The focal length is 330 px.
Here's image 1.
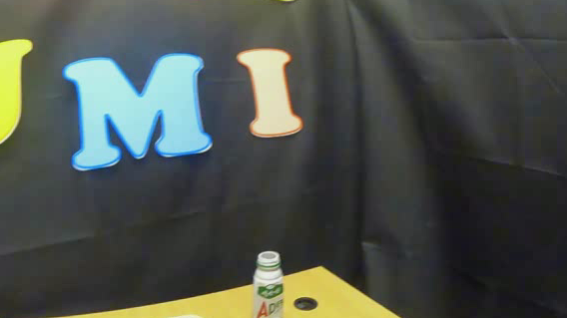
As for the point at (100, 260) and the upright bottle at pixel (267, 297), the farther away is the point at (100, 260).
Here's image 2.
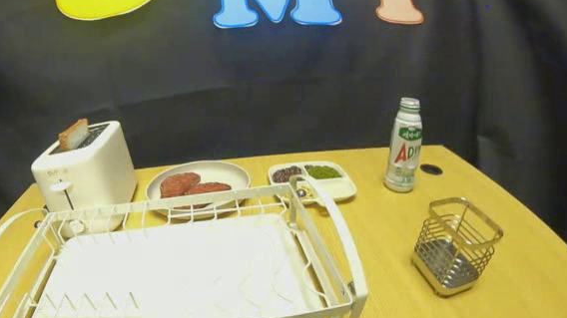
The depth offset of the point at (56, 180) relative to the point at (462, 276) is 7.6 cm.
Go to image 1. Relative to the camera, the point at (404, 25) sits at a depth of 90.1 cm.
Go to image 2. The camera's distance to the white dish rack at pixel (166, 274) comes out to 38.3 cm.
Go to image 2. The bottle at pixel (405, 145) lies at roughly 56.9 cm from the camera.
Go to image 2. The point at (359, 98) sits 90.7 cm from the camera.
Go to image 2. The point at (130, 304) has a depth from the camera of 32.5 cm.
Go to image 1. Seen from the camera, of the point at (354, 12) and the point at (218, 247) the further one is the point at (354, 12).
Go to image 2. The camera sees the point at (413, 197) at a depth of 58.6 cm.
